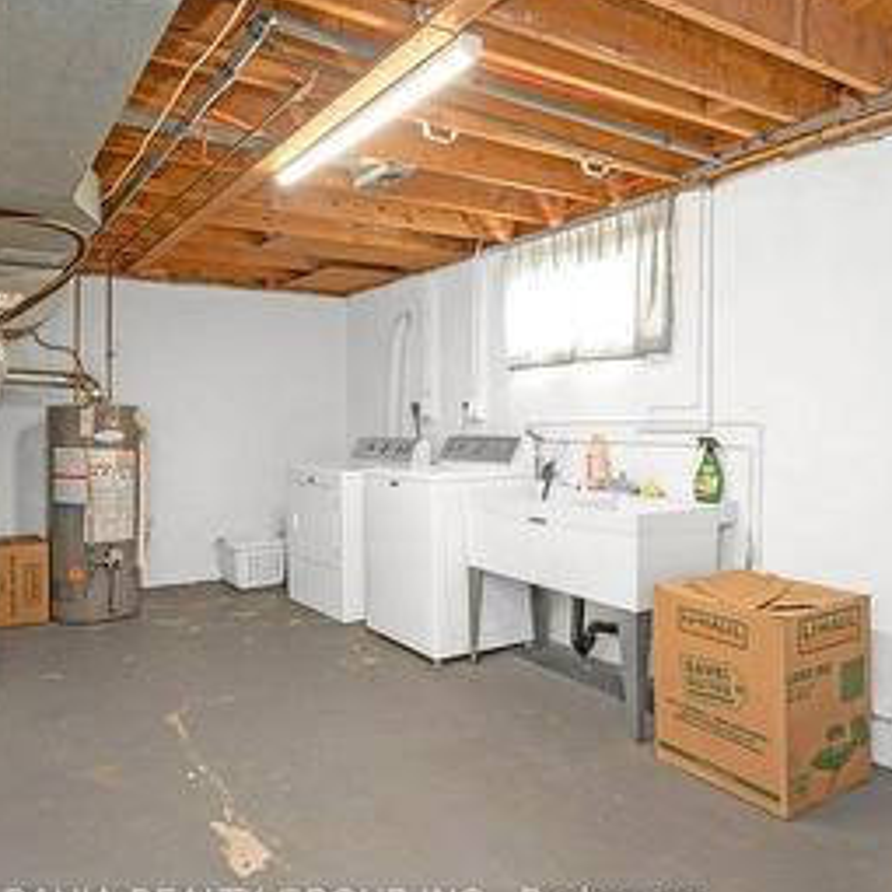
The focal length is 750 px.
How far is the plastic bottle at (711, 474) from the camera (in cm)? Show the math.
Opposite edges: (709, 435), (709, 504)
Actual span: about 28.6 cm
Apparent span = 504 - 435 = 69 px
Depth = focal length * actual span / apparent span = 750 * 28.6 / 69 = 310.9 cm
